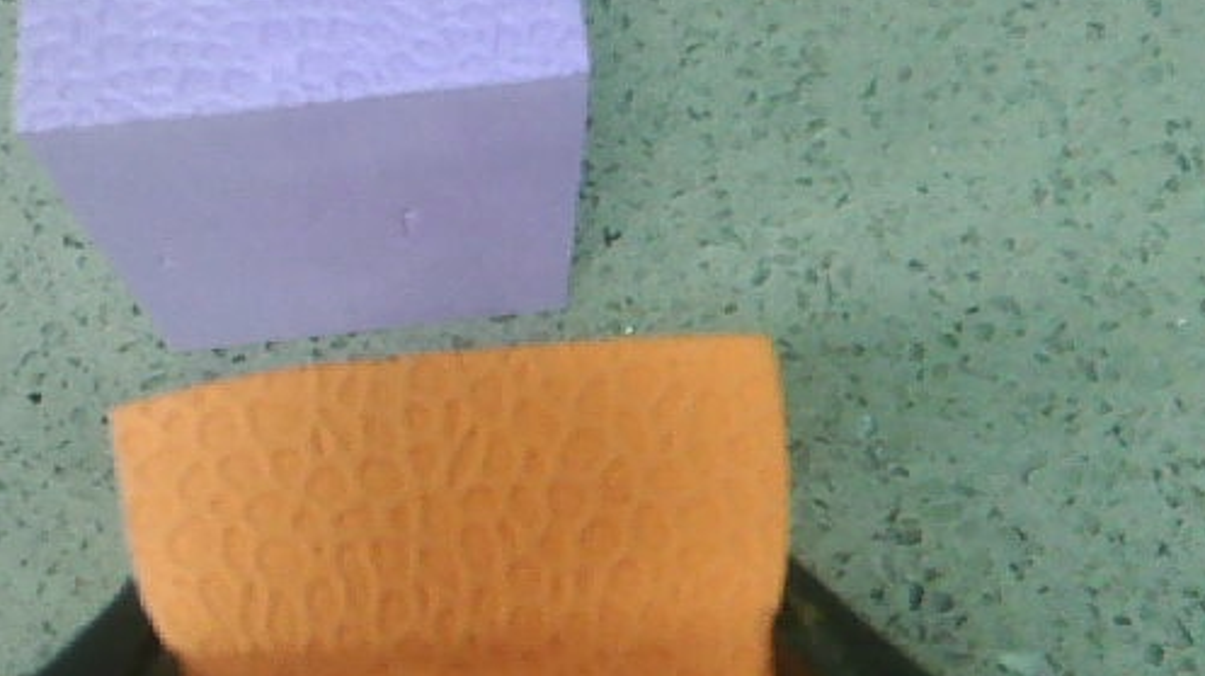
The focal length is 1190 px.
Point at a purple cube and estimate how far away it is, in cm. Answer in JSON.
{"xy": [304, 86], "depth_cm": 12.4}
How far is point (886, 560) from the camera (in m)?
0.16
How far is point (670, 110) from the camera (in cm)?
19.0
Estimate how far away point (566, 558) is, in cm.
9.7
